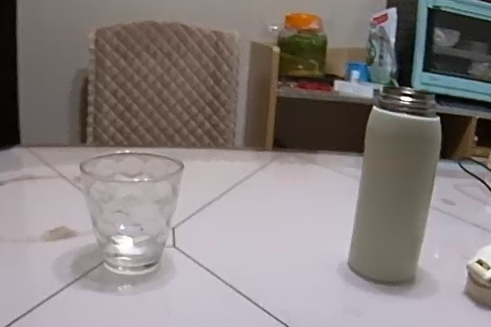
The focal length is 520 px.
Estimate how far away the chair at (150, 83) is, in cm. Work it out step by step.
True size ≈ 42.2 cm
Endpoints: (89, 82), (240, 86)
Size in the image = √((240 - 89)² + (86 - 82)²) = 151 px
Distance from the camera = focal length × true size / size in the image = 520 × 42.2 / 151 = 145.3 cm
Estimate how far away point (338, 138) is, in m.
1.51
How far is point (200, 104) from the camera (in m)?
1.41
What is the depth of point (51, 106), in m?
1.56
